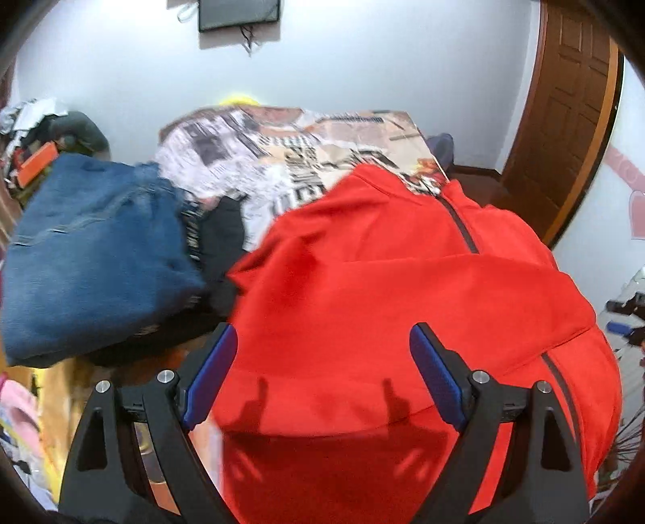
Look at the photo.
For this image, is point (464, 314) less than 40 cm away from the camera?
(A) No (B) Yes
(B) Yes
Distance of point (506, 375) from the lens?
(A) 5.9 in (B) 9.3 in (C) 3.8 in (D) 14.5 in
(A) 5.9 in
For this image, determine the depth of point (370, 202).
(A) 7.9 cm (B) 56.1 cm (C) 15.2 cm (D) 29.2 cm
(D) 29.2 cm
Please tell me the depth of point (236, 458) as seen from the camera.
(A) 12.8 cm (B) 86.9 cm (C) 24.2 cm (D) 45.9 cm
(A) 12.8 cm
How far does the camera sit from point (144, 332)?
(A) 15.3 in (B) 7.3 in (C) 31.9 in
(B) 7.3 in
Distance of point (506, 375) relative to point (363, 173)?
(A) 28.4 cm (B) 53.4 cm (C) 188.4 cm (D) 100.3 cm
(A) 28.4 cm
